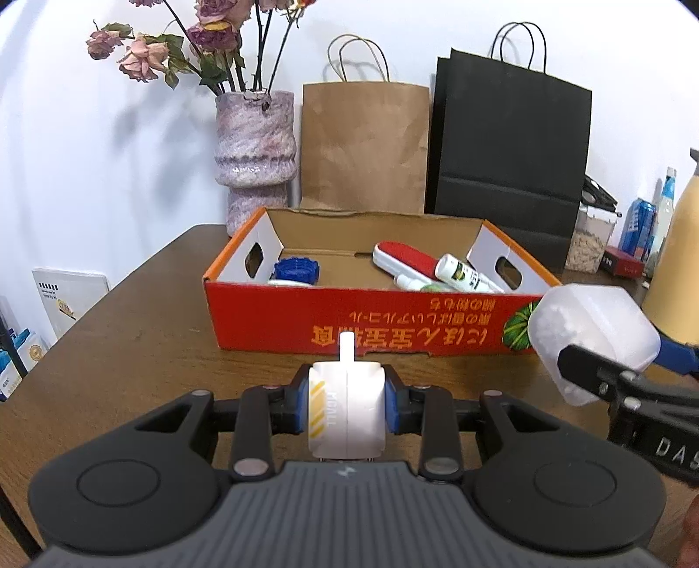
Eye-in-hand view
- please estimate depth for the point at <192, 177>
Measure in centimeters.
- 57.0 cm
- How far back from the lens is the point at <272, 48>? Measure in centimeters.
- 44.3 cm
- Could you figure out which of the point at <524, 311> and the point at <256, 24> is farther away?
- the point at <256, 24>
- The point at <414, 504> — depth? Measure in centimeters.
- 4.8 cm
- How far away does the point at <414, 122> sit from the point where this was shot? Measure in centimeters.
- 44.5 cm
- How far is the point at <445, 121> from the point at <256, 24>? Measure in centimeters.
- 38.3 cm
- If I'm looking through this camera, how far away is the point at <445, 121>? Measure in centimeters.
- 40.0 cm
